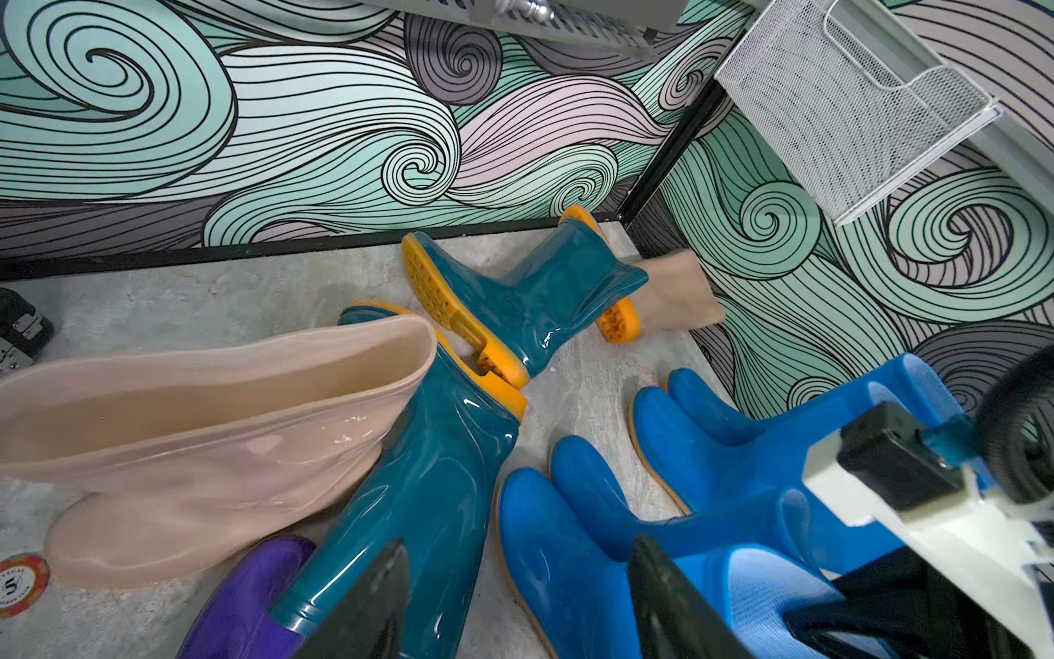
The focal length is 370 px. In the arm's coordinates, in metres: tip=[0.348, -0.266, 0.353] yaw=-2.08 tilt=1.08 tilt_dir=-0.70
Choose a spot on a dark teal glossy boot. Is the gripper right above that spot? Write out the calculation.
Dark teal glossy boot: pixel (422, 497)
Where the gripper would land: (406, 581)
Gap right in the image ≈ -0.001 m
Gap up in the image ≈ 0.063 m
Image right, in the arm's axes = (cos(yaw), sin(yaw)) = (cos(-2.08), sin(-2.08)) = (-0.487, -0.873)
Image up, in the arm's axes = (-sin(yaw), cos(yaw)) = (0.873, -0.487)
Move = gap right · image right + gap up · image up = -0.001 · (-0.487, -0.873) + 0.063 · (0.873, -0.487) = (0.055, -0.030) m
Goal = tip + move = (0.348, -0.266) + (0.055, -0.030) = (0.403, -0.296) m
Length of the move = √(0.055² + (-0.030)²) = 0.063 m
Lined up (within 0.02 m)? 0.063 ≥ 0.02, so no
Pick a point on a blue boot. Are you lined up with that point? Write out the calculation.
Blue boot: pixel (521, 314)
Where the gripper would land: (406, 581)
Gap right in the image ≈ 0.098 m
Gap up in the image ≈ 0.282 m
Image right, in the arm's axes = (cos(yaw), sin(yaw)) = (cos(-2.08), sin(-2.08)) = (-0.487, -0.873)
Image up, in the arm's axes = (-sin(yaw), cos(yaw)) = (0.873, -0.487)
Move = gap right · image right + gap up · image up = 0.098 · (-0.487, -0.873) + 0.282 · (0.873, -0.487) = (0.198, -0.223) m
Goal = tip + move = (0.348, -0.266) + (0.198, -0.223) = (0.546, -0.489) m
Length of the move = √(0.198² + (-0.223)²) = 0.298 m
Lined up (within 0.02 m)? 0.298 ≥ 0.02, so no
